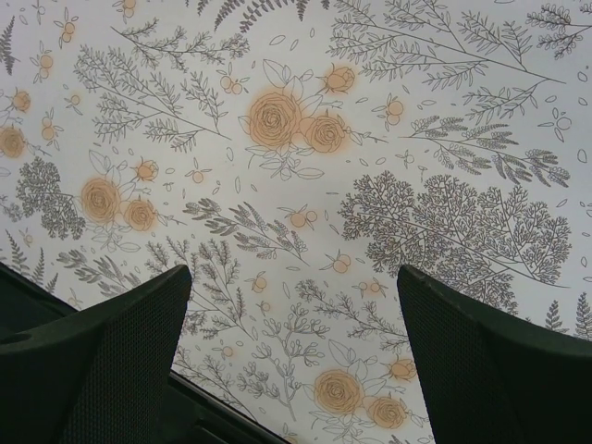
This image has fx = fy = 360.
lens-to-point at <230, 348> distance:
31 cm.
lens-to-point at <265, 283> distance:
29 cm.
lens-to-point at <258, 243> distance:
29 cm.
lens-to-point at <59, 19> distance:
30 cm.
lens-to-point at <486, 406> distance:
8 cm.
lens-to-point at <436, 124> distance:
25 cm.
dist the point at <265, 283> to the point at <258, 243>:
3 cm.
